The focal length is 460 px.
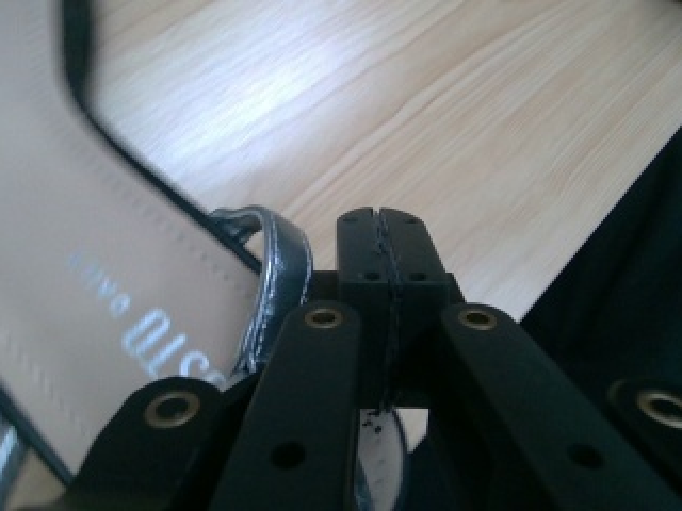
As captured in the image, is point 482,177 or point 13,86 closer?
point 13,86

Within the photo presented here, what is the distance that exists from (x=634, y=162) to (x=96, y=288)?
0.23 m

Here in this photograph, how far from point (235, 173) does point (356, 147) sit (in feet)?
0.14

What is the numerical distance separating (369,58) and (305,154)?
4.7 cm

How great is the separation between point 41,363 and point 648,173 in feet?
0.86

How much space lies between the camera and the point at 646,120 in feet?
0.72

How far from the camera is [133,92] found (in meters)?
0.14

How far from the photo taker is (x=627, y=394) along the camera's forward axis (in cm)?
6.1

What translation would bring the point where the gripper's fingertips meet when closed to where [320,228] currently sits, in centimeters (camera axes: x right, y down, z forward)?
(-1.8, -1.5, 3.9)

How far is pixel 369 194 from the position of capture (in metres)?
0.16

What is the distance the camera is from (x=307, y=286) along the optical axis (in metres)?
0.09

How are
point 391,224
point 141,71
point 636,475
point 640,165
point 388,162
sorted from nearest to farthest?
point 636,475
point 391,224
point 141,71
point 388,162
point 640,165

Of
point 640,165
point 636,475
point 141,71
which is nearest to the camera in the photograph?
point 636,475

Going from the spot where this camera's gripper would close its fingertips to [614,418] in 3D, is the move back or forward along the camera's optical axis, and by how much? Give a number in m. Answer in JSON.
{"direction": "back", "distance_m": 0.053}

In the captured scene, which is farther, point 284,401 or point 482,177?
point 482,177

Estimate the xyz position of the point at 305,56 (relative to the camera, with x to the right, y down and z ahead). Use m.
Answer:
(-0.012, -0.069, 0.160)

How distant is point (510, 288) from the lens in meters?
0.17

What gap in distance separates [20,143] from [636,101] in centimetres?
25.2

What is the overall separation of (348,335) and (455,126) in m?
0.13

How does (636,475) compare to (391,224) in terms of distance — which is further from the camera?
(391,224)

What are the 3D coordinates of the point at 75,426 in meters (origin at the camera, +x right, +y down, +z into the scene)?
(-0.067, 0.043, 0.116)

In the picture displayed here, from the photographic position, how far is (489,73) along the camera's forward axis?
18.8cm

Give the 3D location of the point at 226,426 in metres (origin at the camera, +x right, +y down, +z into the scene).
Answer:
(-0.016, 0.023, 0.063)

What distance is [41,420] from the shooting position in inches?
4.62

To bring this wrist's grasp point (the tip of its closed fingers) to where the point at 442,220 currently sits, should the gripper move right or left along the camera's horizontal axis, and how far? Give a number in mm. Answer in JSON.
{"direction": "right", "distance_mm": 26}

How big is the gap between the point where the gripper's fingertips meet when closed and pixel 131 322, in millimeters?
63

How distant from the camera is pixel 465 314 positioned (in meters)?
0.08
